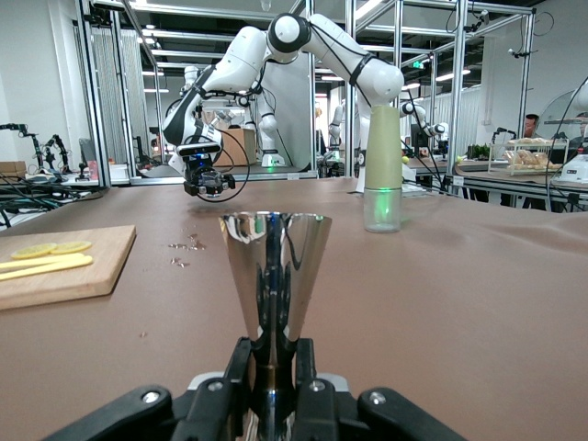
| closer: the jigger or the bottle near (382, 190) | The jigger. |
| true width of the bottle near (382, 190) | 6 centimetres. |
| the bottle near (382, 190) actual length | 23 centimetres. |
